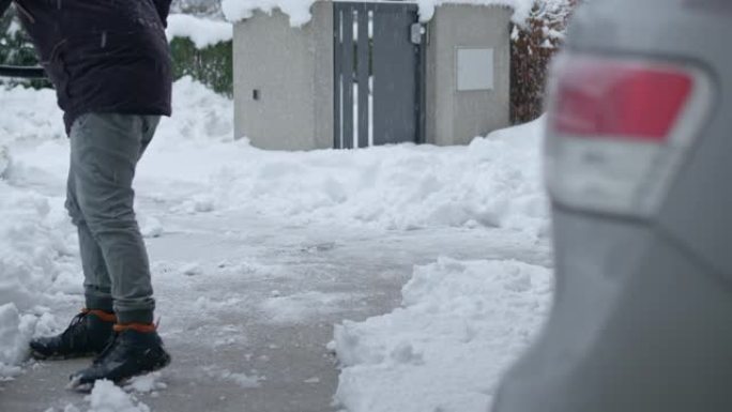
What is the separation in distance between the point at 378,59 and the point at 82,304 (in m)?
7.18

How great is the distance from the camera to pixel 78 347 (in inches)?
185

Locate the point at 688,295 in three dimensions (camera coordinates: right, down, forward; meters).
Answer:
(0.49, 0.14, 1.80)

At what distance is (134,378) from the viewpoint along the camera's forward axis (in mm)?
4332

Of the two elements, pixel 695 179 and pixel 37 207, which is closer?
pixel 695 179

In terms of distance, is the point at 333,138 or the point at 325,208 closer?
the point at 325,208

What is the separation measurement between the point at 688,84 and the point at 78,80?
2.90 meters

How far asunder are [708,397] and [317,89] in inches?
411

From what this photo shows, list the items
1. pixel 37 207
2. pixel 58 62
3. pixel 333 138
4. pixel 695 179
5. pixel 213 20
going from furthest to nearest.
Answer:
pixel 213 20 → pixel 333 138 → pixel 37 207 → pixel 58 62 → pixel 695 179

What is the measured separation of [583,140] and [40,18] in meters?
2.92

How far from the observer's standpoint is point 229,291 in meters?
6.14

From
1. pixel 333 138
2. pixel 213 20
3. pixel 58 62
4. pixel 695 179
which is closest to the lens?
pixel 695 179

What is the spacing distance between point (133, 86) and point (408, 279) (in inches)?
101

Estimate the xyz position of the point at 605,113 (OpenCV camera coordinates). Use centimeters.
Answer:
(38, -15, 187)

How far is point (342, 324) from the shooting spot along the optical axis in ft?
16.4

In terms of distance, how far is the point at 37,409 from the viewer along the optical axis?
410 centimetres

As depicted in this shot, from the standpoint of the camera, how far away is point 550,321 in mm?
2004

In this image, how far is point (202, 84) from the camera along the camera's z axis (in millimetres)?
17078

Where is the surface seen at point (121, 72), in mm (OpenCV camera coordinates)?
(-878, -480, 4238)

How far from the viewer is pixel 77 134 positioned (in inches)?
168

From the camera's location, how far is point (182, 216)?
29.8 ft

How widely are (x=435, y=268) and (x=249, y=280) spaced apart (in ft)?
3.50

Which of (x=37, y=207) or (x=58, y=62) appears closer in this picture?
(x=58, y=62)
